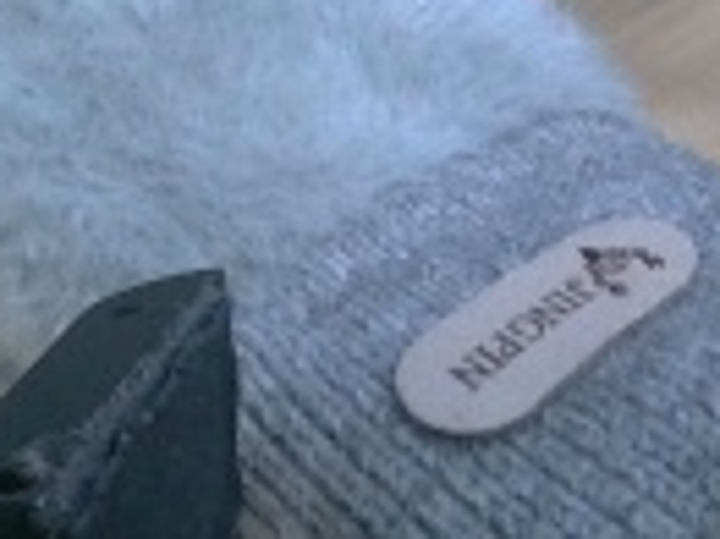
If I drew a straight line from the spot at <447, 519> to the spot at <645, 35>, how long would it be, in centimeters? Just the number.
18
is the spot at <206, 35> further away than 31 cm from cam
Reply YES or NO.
NO
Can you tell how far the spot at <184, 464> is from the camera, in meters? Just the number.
0.09
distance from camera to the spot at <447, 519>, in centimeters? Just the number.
12
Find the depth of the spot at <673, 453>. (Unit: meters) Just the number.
0.12
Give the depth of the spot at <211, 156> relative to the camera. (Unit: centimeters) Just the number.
17
